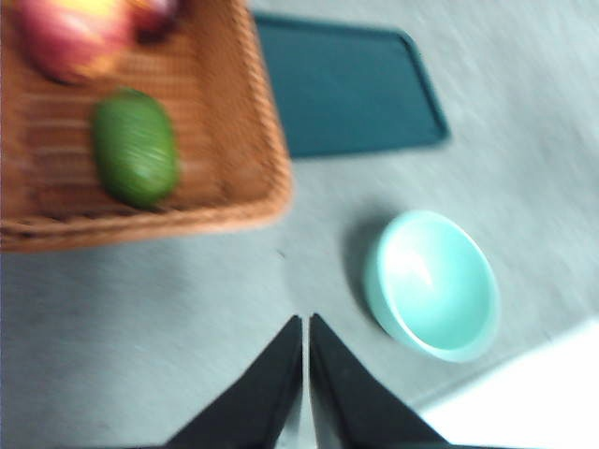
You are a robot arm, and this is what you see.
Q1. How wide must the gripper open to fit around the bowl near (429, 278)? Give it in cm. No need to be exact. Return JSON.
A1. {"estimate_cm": 12}

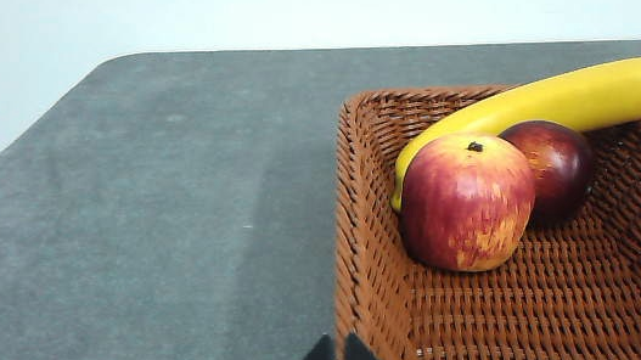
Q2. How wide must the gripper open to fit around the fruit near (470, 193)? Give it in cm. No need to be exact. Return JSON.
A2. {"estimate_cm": 7}

